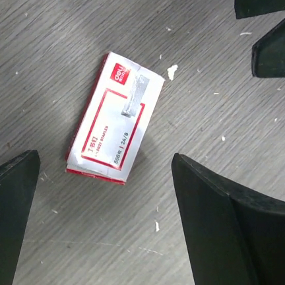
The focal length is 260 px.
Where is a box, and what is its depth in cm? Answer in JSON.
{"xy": [106, 133], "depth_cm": 15.1}
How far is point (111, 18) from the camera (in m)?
0.157
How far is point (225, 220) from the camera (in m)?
0.083
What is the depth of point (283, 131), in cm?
20.2
